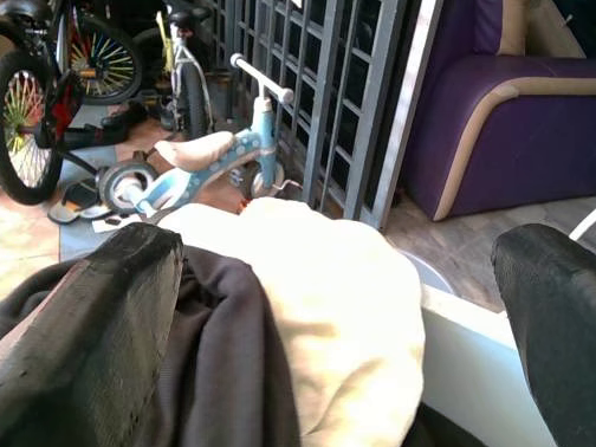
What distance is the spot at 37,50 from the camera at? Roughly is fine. 1.4 m
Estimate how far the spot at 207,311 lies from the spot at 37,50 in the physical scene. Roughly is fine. 1.5 m
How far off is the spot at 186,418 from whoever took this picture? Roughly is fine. 0.2 m
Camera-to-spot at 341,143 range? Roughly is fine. 1.3 m
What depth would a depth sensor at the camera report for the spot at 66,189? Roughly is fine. 1.4 m
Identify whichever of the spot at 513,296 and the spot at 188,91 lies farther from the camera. the spot at 188,91
